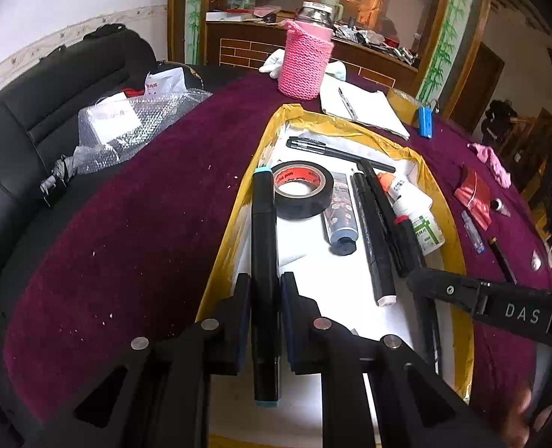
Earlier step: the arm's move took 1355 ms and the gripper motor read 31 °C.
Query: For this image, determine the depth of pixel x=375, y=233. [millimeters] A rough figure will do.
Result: 185 mm
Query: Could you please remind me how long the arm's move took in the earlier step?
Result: The arm's move took 1355 ms.
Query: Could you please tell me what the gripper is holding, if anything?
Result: The gripper appears to be holding a long black marker upright between its jaws.
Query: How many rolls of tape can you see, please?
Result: One roll of tape.
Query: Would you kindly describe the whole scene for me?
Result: A white container with a yellow rim sits on a table covered in purple cloth, holding pens, a roll of tape and small bottles. A black padded seat with a crumpled clear plastic bag is on the left, and a pink container stands behind the tray. Black robot gripper parts reach in from the bottom and right.
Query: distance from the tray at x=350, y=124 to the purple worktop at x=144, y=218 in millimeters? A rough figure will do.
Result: 231 mm
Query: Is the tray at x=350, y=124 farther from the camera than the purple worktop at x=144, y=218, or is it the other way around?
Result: the tray
